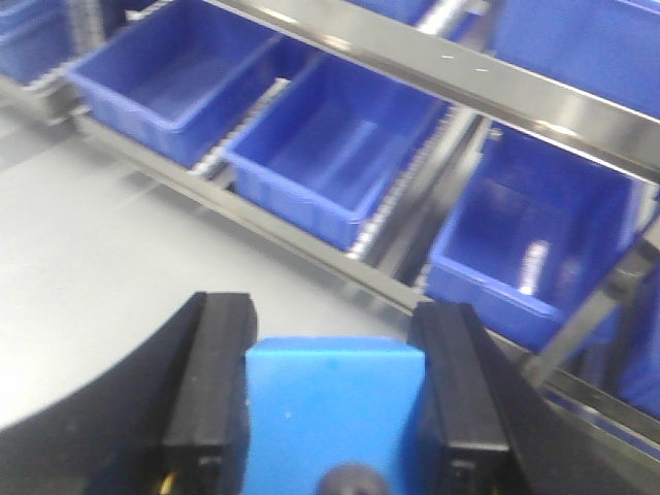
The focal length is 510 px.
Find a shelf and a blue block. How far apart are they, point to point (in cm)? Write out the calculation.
Shelf: at (464, 72), depth ≈ 78.3 cm
Blue block: at (335, 414), depth ≈ 10.0 cm
Offset in the image plane ≈ 34.3 cm
Depth offset = 78.3 - 10.0 = 68.3 cm
Distance = sqrt(offset in the image plane^2 + depth offset^2) = sqrt(34.3^2 + 68.3^2) = 76.4 cm
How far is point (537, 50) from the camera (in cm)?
70.9
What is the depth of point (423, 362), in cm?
10.3
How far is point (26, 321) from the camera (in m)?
1.119
